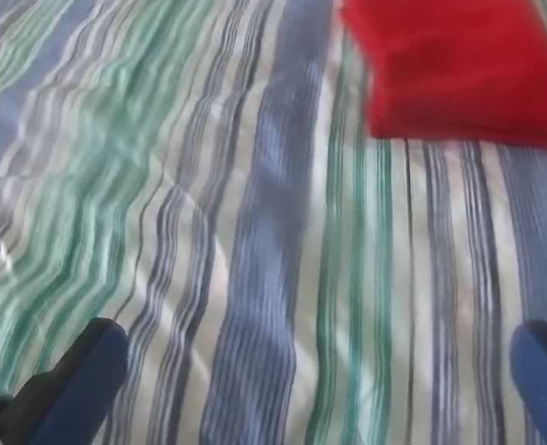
Depth of the folded red garment at pixel [467, 66] from the viewer? [metres]
0.363 m.
The spot at [268, 389] — depth? [metres]
0.283 m.
What's the straight distance from the spot at [374, 191] over to the folded red garment at pixel [467, 66]? [metres]
0.138 m.
Estimate how far from the lens the spot at [415, 386] is. [metres]
0.270 m.
Depth to the spot at [374, 191], please. [metres]
0.349 m.
